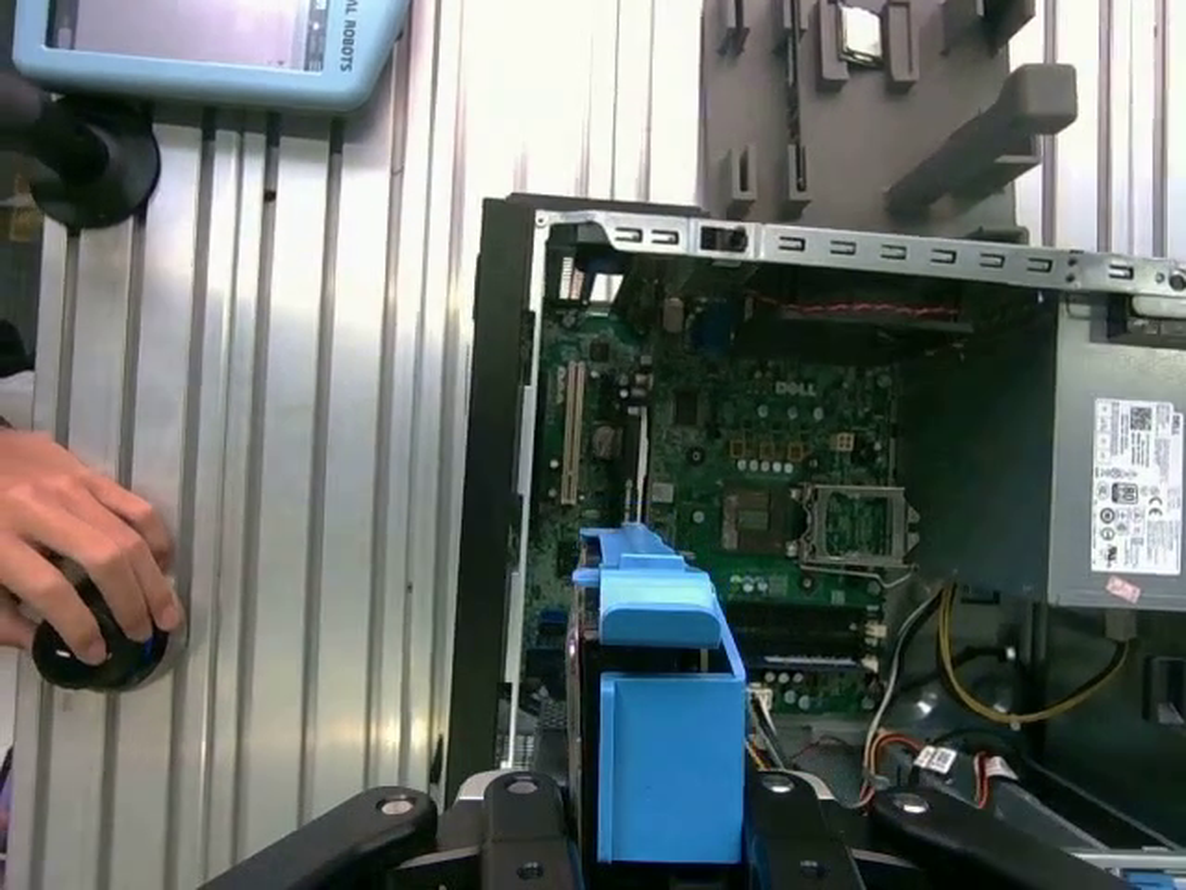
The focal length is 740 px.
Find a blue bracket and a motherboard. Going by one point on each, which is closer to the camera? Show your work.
Blue bracket: at (673, 727), depth ≈ 10.9 cm
Motherboard: at (755, 458), depth ≈ 46.0 cm
Depths: 10.9 < 46.0
Closer to the camera: blue bracket
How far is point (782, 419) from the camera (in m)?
0.461
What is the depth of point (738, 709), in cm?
11.0
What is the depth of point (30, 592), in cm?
37.7
